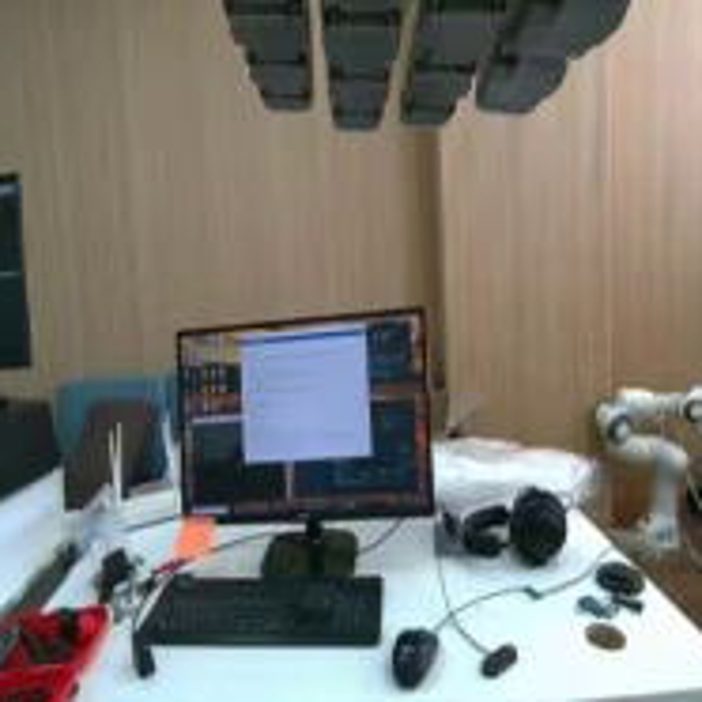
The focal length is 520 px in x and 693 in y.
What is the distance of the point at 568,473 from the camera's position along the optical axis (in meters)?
1.181

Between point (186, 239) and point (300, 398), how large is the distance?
1884 mm

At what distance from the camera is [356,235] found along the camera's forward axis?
9.089ft

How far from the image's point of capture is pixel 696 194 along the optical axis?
2.734 meters

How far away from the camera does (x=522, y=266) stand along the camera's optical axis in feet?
8.577

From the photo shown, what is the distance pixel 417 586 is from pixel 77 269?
7.946 feet

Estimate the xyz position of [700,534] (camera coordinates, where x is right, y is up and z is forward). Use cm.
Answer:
(176.7, -69.8, 269.4)

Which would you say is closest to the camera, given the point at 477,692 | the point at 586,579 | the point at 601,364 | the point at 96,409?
the point at 477,692

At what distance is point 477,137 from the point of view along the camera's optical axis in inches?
100.59

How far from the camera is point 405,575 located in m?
1.047

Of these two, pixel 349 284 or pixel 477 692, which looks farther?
pixel 349 284

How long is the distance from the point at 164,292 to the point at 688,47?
2909 millimetres

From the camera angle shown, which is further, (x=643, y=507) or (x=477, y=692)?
(x=643, y=507)

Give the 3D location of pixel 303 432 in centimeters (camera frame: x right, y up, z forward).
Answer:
(-10.0, -12.8, 109.0)

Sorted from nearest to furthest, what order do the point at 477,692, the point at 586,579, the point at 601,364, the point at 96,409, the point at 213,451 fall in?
the point at 477,692 → the point at 586,579 → the point at 213,451 → the point at 96,409 → the point at 601,364

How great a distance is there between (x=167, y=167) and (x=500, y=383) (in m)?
1.926

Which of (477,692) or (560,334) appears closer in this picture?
(477,692)

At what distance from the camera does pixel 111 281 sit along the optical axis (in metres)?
2.717

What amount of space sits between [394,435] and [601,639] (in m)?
0.440

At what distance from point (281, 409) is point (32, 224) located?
2299 mm

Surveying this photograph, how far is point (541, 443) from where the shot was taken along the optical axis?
269.3 cm

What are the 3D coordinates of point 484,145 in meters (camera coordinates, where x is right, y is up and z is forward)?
(0.661, 0.768, 2.559)

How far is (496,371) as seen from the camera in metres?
2.645
